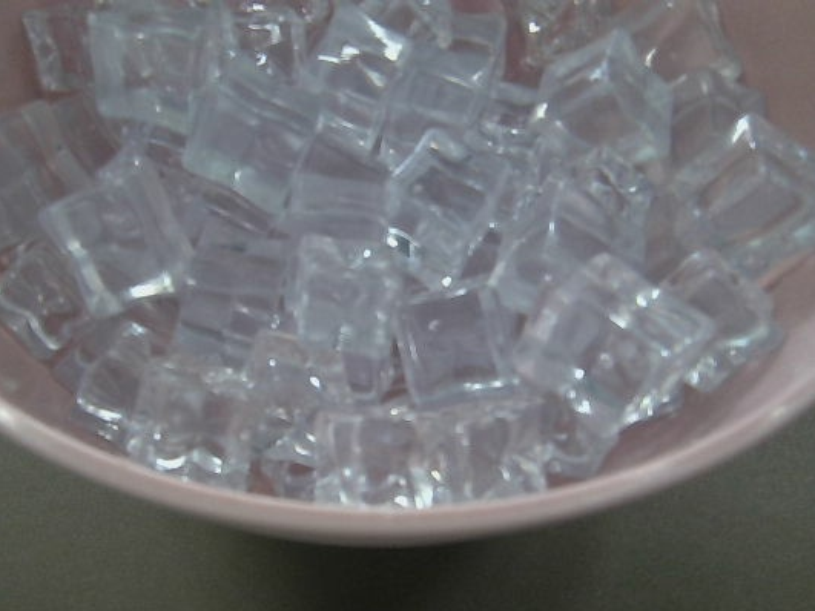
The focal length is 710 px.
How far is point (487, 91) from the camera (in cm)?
16.5
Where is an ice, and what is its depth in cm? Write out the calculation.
Pixel: (123, 241)
Endpoints: (92, 188), (153, 295)
Apparent span = sqrt((153 - 92)**2 + (295 - 188)**2) = 123 px
Real span ~ 2.7 cm
Distance from the camera = focal length * real span / apparent span = 710 * 2.7 / 123 = 15.6 cm
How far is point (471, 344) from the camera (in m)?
0.148
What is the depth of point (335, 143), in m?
0.167
